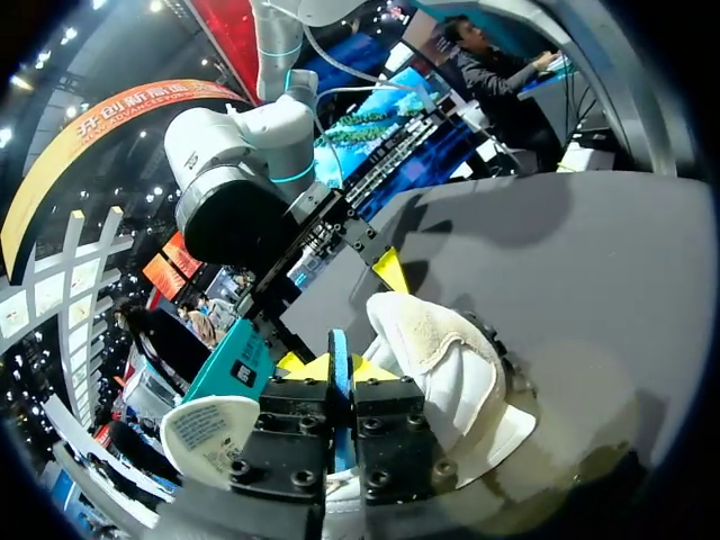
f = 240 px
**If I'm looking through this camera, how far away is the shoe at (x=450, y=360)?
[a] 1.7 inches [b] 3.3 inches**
[b] 3.3 inches

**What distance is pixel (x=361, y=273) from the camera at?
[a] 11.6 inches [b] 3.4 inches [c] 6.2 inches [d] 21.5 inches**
[d] 21.5 inches

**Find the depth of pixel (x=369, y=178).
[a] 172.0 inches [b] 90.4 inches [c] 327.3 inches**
[b] 90.4 inches

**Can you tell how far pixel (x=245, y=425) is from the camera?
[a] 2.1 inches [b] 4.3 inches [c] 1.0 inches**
[b] 4.3 inches

